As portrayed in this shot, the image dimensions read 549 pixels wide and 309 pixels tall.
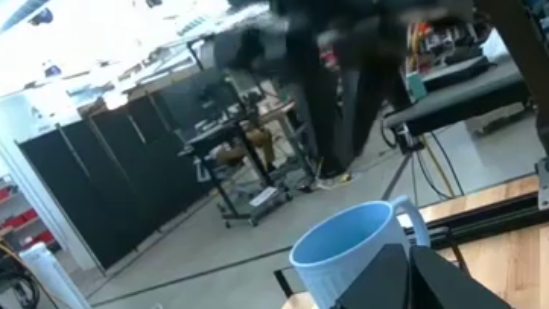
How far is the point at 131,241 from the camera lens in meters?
5.359

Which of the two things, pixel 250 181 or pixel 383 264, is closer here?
pixel 383 264

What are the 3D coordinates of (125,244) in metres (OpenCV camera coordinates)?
(-1.486, 0.924, 5.320)

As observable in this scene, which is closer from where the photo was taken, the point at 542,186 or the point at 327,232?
the point at 327,232

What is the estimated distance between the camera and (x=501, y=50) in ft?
3.697

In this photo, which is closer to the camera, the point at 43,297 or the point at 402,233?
the point at 402,233

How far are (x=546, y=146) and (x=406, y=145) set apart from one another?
581 millimetres

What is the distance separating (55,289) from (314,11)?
11.877 feet

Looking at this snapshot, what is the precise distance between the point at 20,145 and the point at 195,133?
155.6 cm

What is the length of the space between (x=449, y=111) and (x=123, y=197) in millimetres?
4725

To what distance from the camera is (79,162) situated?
519.6 cm

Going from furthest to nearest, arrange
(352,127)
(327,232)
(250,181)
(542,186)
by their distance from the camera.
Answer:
(250,181) > (542,186) > (327,232) > (352,127)

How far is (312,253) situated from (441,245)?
1.470 feet

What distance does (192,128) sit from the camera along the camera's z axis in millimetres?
5093

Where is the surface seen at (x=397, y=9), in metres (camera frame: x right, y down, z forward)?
(0.078, -0.091, 0.307)

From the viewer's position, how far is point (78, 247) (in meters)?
5.167

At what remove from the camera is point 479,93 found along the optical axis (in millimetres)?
1010

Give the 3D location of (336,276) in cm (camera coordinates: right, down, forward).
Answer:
(4.3, 8.2, 32.8)

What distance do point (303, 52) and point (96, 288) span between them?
207.77 inches

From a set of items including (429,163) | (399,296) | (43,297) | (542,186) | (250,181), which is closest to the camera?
(399,296)

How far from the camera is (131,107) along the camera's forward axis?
541.1 cm

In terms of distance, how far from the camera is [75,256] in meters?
5.187

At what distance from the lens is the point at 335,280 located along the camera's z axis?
1.080 ft
